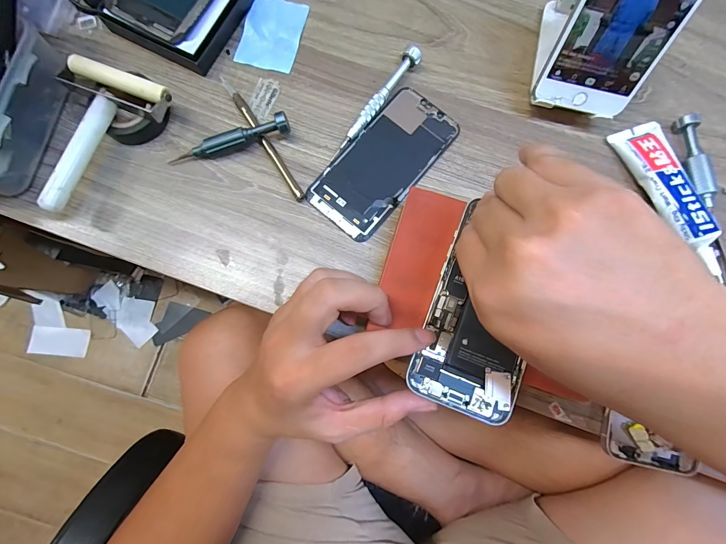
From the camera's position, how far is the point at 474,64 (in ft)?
1.03

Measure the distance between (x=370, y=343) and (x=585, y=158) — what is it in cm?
26.5

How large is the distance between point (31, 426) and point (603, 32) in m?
1.44

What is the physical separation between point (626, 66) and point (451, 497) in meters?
0.52

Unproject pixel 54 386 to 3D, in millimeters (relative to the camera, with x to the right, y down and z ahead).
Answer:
(-894, 333, 959)

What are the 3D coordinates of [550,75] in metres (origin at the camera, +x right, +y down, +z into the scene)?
(0.152, -0.160, 0.269)

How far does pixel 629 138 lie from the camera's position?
29.4cm

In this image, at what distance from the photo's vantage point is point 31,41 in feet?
0.82

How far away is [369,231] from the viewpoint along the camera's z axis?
28.3cm

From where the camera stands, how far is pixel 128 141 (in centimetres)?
28.4

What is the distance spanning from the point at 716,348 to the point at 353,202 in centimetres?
23.1

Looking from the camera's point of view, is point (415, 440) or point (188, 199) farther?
point (415, 440)

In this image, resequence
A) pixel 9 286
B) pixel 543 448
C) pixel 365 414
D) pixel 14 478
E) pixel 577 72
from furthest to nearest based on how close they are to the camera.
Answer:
pixel 14 478, pixel 9 286, pixel 543 448, pixel 577 72, pixel 365 414

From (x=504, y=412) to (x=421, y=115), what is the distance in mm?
251

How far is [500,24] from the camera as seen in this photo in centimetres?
32.1

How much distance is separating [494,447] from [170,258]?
17.70 inches

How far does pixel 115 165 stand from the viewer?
282 millimetres

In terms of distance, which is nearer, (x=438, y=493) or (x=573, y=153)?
(x=573, y=153)

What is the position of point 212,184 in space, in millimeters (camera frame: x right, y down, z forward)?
(-129, -75, 284)

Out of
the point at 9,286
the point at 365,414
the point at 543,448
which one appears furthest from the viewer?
the point at 9,286

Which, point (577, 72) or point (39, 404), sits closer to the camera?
point (577, 72)

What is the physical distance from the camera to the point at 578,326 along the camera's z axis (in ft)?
0.43

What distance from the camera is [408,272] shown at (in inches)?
9.41
